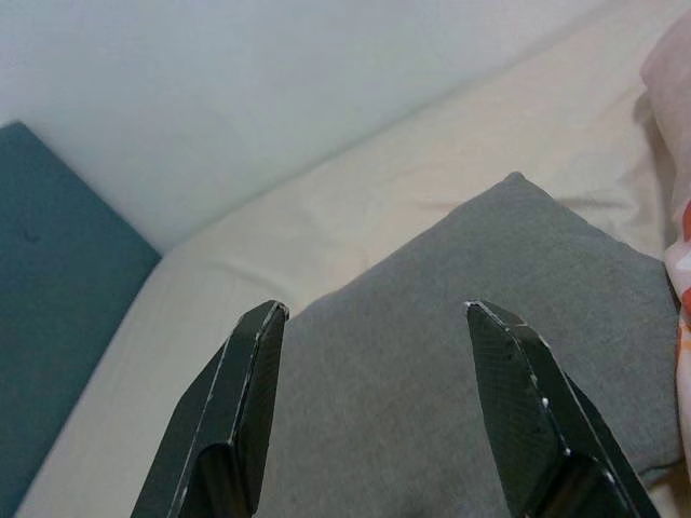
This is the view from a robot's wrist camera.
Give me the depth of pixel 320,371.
Approximately 32.7 cm.
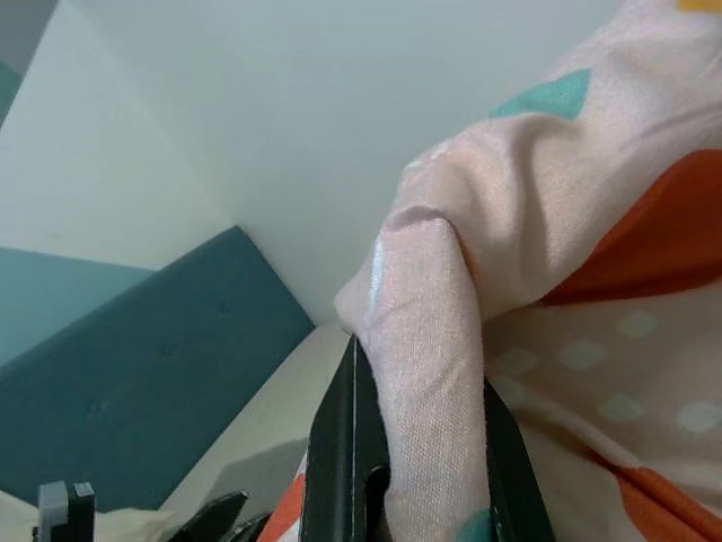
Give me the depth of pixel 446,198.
Approximately 8.0 cm.
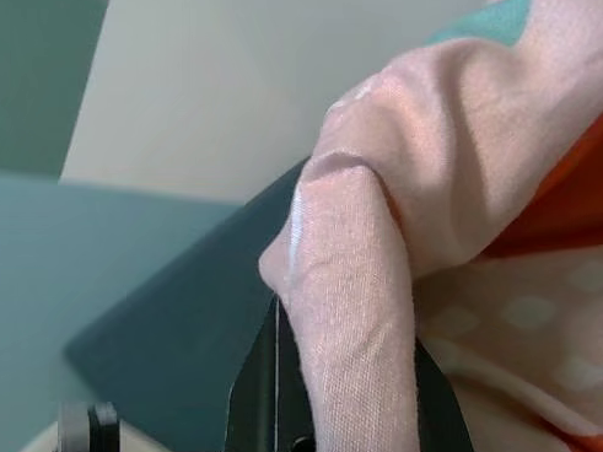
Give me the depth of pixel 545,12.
Approximately 8.8 cm.
